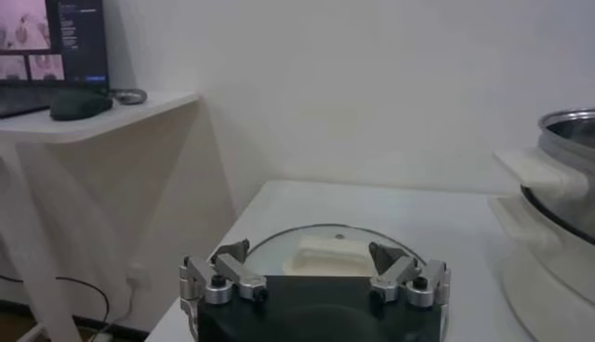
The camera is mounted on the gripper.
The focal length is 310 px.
the point at [91, 46] camera range = 70.9 cm
the point at [326, 223] camera range = 55.9 cm
the point at [333, 26] camera range = 59.4 cm
the point at [237, 100] camera range = 70.6 cm
the point at [406, 86] camera range = 60.1 cm
